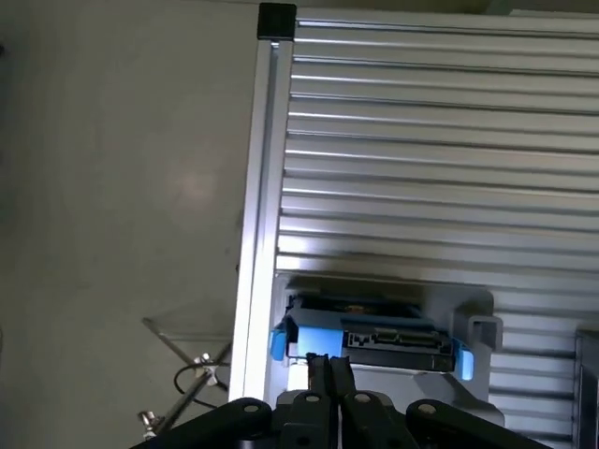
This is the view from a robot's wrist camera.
Query: I need to know which is nearer the camera, the slatted table at (422, 140) or the spot at (225, 412). Reply in plain English.
Result: The spot at (225, 412) is nearer the lens.
Query: Find the distance between the spot at (33, 354) and the camera. Answer in m. Reply in plain English.
Result: Estimated at 1.27 m.
Query: please estimate depth for the spot at (65, 427)
Answer in m. Reply in plain English.
Result: Estimated at 1.25 m.
Query: How much more depth does the spot at (15, 271) have than the spot at (435, 139) in m? Reply in plain English.
Result: 0.91 m farther.
Query: Please tell me the depth of the spot at (163, 262) as seen from the camera. Answer in m. Reply in plain English.
Result: The depth is 1.24 m.
